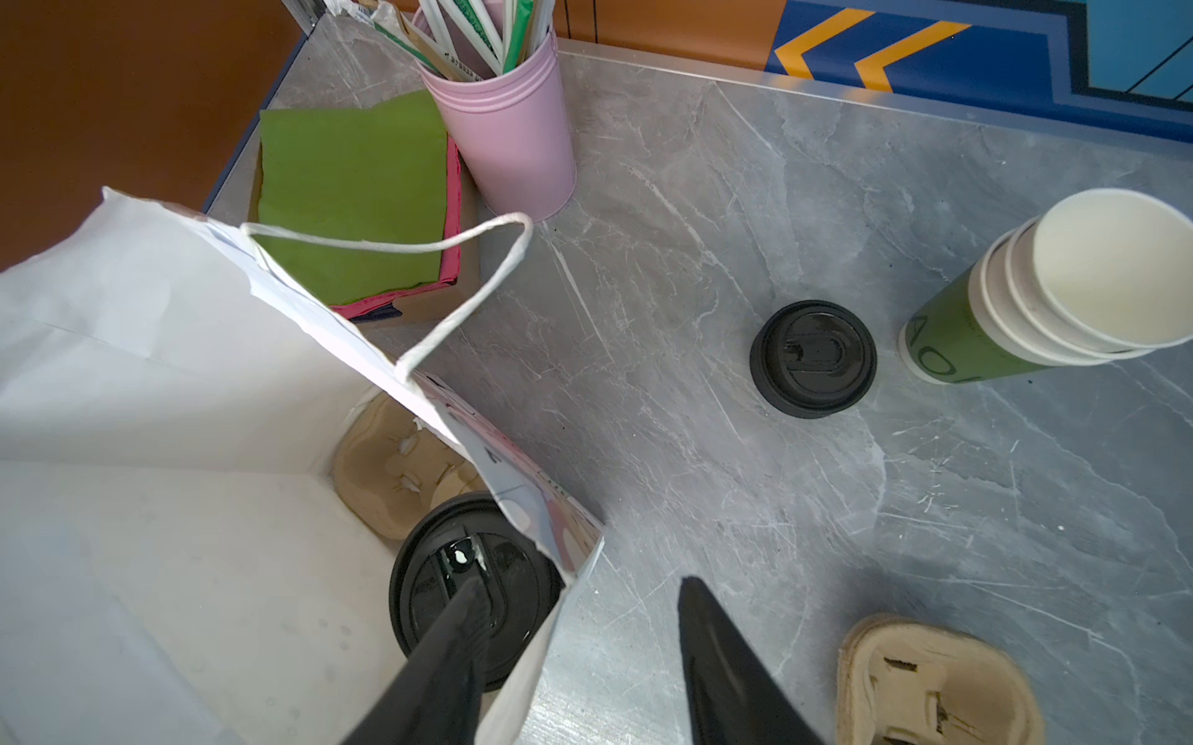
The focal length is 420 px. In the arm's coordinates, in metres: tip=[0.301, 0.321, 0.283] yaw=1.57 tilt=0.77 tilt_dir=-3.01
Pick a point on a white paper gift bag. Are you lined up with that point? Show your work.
White paper gift bag: at (196, 575)
Spot straight below the gripper: (590, 575)
Offset right in the image ≈ -0.184 m
Offset up in the image ≈ -0.009 m
Image right, in the arm's axes = (cos(yaw), sin(yaw)) = (cos(1.57), sin(1.57)) = (0.001, 1.000)
Image up, in the arm's axes = (-sin(yaw), cos(yaw)) = (-1.000, 0.001)
Move = offset right × image right + offset up × image up = -0.184 × (0.001, 1.000) + (-0.009) × (-1.000, 0.001) = (0.009, -0.184) m
Target = tip + move = (0.301, 0.321) + (0.009, -0.184) = (0.310, 0.137) m
Length of the move = √(0.009² + (-0.184)²) = 0.184 m
Lined up (within 0.02 m)? 0.184 ≥ 0.02, so no
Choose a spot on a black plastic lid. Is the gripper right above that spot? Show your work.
Black plastic lid: at (814, 358)
Spot straight below the gripper: (590, 575)
Offset right in the image ≈ 0.158 m
Offset up in the image ≈ 0.116 m
Image right, in the arm's axes = (cos(yaw), sin(yaw)) = (cos(1.57), sin(1.57)) = (0.001, 1.000)
Image up, in the arm's axes = (-sin(yaw), cos(yaw)) = (-1.000, 0.001)
Move = offset right × image right + offset up × image up = 0.158 × (0.001, 1.000) + 0.116 × (-1.000, 0.001) = (-0.116, 0.158) m
Target = tip + move = (0.301, 0.321) + (-0.116, 0.158) = (0.185, 0.479) m
Length of the move = √((-0.116)² + 0.158²) = 0.196 m
Lined up (within 0.02 m)? 0.196 ≥ 0.02, so no
